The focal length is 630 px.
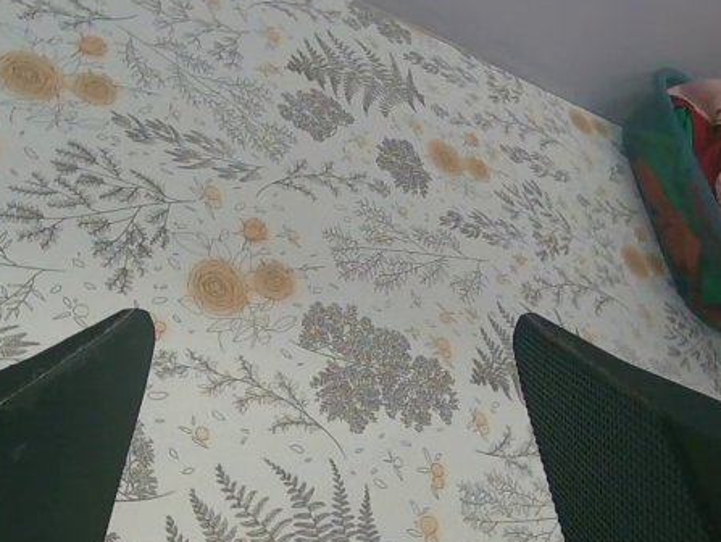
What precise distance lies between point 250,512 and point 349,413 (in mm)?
91

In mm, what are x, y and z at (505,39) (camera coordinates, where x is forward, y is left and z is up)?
(752, -173, 277)

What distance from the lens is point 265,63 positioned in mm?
520

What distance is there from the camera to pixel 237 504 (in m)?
0.340

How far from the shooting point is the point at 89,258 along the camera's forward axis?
35.6 cm

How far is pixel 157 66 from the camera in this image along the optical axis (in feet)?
1.482

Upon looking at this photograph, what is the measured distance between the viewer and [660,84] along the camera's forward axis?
0.773 meters

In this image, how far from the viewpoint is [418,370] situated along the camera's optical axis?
1.493 ft

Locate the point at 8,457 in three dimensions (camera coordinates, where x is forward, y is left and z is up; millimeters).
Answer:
(85, 48, -26)

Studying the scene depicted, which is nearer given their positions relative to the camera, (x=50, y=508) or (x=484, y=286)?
(x=50, y=508)

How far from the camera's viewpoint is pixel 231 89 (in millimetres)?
483

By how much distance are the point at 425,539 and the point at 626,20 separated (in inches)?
25.34

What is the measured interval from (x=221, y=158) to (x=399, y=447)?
0.232 meters

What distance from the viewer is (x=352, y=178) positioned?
0.512 meters

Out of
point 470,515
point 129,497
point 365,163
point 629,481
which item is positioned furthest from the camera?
point 365,163

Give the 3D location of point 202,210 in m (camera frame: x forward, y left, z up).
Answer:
(0.416, 0.105, 0.040)

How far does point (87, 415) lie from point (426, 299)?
1.297 ft

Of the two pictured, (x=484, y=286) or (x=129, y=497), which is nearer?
(x=129, y=497)

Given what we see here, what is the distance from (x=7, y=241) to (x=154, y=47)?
0.200m

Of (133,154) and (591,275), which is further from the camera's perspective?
(591,275)

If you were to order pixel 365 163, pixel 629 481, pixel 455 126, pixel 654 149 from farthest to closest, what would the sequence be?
pixel 654 149 → pixel 455 126 → pixel 365 163 → pixel 629 481

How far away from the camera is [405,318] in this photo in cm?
47.2
